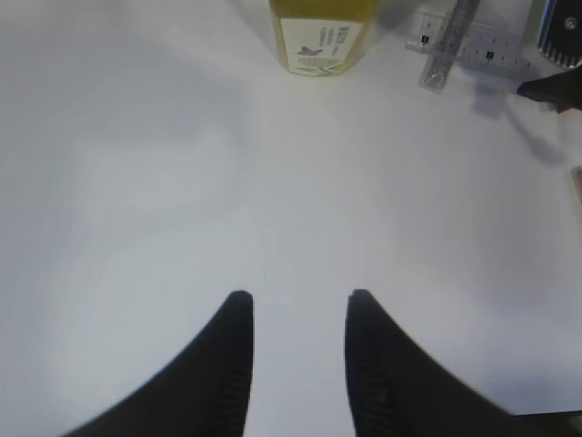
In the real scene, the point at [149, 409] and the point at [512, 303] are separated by 36 cm, point to point.
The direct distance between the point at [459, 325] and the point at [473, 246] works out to 7 cm.
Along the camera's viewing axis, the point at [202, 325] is 38 cm out.
